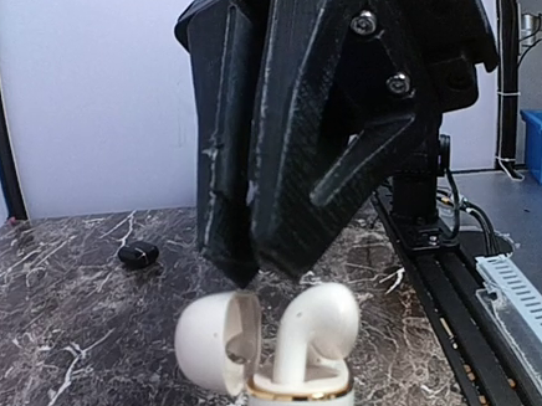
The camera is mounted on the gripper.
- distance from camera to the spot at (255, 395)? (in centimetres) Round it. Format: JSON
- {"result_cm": 8}
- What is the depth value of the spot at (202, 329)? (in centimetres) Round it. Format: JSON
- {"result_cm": 8}
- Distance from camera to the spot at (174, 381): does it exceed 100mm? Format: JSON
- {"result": true}
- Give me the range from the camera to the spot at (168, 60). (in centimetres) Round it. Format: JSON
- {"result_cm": 72}
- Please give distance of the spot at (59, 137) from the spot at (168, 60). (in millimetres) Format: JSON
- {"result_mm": 278}
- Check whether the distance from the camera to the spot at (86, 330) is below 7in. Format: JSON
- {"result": false}
